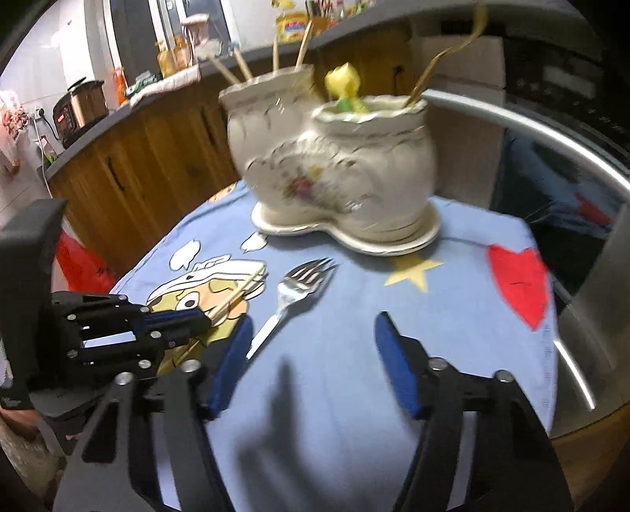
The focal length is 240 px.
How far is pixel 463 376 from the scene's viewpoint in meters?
0.068

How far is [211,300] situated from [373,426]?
16.5cm

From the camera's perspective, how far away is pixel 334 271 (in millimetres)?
198

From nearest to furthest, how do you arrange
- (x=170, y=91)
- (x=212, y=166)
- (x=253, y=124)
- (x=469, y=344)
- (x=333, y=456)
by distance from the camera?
(x=333, y=456) → (x=469, y=344) → (x=253, y=124) → (x=170, y=91) → (x=212, y=166)

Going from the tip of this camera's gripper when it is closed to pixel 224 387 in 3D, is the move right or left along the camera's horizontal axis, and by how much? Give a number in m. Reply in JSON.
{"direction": "left", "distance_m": 0.033}

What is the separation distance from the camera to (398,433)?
0.326ft

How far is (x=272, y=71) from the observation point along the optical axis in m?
0.614

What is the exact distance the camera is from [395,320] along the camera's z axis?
6.04 inches

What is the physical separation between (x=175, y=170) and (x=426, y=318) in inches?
34.62

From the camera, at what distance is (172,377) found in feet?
0.218

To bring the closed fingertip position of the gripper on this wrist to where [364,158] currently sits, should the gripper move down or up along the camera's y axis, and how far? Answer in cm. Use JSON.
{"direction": "up", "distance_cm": 9.6}

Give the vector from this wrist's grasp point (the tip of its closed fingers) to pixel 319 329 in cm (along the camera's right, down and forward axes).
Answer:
(0.4, 1.2, 3.3)

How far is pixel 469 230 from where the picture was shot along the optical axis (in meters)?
0.194

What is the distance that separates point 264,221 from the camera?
233mm

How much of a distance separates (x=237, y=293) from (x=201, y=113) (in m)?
0.729

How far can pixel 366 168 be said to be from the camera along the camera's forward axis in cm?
13.6

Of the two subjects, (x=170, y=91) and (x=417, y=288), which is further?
(x=170, y=91)

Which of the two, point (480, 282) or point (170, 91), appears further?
point (170, 91)

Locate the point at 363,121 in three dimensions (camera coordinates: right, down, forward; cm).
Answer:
(2.9, -7.7, 12.0)

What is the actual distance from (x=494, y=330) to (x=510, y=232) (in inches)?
4.72

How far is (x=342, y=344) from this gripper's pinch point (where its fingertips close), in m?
0.034

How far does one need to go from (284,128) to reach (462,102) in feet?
0.806

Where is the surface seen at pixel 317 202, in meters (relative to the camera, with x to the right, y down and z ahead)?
(0.004, -0.045, 0.190)

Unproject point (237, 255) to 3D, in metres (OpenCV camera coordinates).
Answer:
(-0.076, -0.003, 0.239)

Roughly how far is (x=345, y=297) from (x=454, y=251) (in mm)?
103

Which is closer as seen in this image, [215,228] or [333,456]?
[333,456]

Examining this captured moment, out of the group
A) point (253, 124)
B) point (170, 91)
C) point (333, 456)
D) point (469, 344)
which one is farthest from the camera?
point (170, 91)
